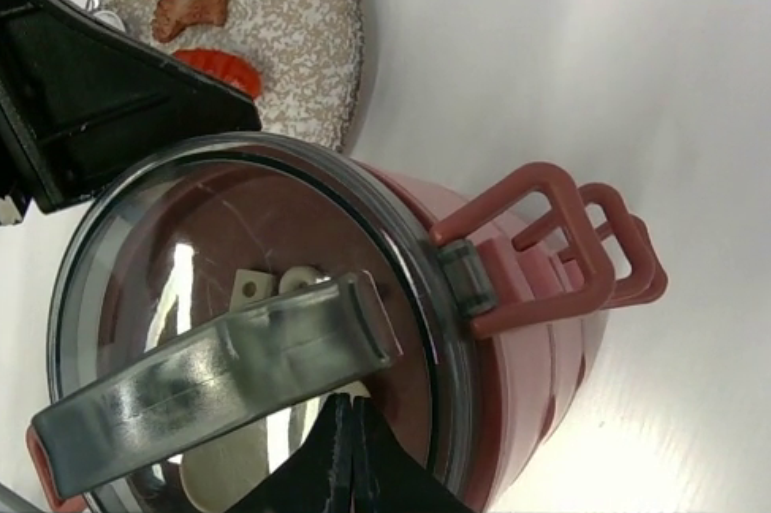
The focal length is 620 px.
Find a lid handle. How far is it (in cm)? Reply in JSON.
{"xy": [260, 360], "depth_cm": 13.7}
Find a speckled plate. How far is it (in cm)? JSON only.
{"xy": [295, 24], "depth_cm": 42.6}
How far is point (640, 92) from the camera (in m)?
0.338
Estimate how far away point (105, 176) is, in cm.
22.4
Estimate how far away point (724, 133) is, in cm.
32.2
